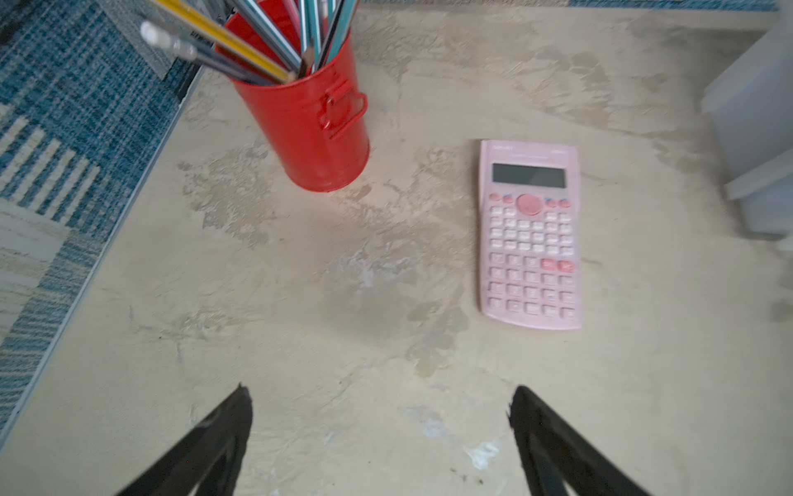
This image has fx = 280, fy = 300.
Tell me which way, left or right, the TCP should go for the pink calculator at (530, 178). I'm going with right.
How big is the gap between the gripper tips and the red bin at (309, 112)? Approximately 17.2cm.
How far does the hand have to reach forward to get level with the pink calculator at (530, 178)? Around 17.7cm to go.
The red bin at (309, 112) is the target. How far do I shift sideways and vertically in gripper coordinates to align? Shift 4.6cm left and 7.4cm up.
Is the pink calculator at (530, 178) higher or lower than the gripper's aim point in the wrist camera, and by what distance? You need 2.3cm up.
